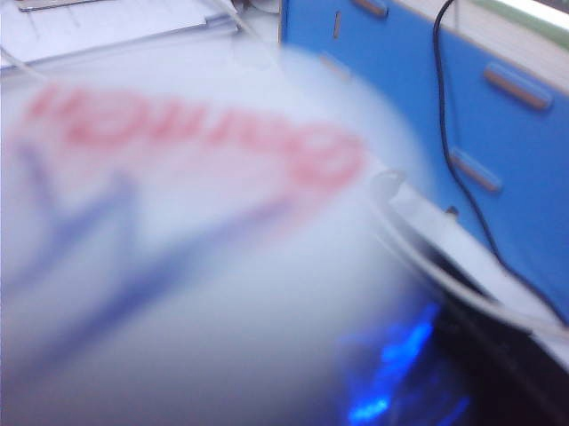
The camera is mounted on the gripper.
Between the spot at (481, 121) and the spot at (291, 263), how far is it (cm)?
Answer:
14.5 cm
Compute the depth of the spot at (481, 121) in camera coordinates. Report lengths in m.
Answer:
0.248 m
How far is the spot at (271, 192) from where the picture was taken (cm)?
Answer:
28.5 cm
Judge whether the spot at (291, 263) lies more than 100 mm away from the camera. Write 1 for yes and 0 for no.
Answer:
1
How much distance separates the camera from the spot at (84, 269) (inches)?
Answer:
9.3 in
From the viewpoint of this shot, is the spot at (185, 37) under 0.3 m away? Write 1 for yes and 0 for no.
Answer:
0
